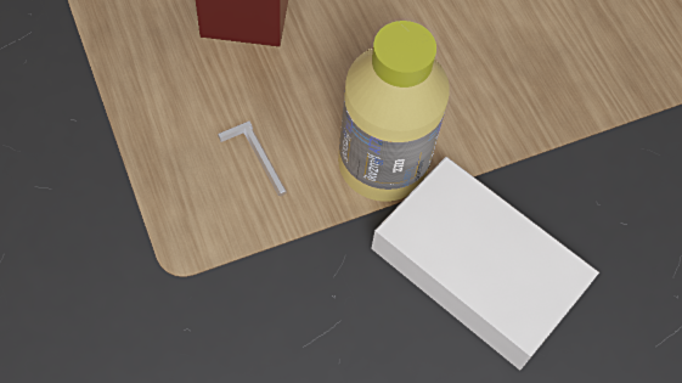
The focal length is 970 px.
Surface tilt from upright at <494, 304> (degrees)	90°
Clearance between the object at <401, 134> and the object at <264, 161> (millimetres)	33 mm
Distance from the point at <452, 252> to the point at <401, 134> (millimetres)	72 mm
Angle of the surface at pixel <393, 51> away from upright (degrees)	90°
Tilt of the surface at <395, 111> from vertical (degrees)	31°
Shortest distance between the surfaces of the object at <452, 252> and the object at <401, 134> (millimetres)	4 mm
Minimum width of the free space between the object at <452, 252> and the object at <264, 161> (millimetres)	58 mm
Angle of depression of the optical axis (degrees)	63°
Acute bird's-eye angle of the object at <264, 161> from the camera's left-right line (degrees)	62°
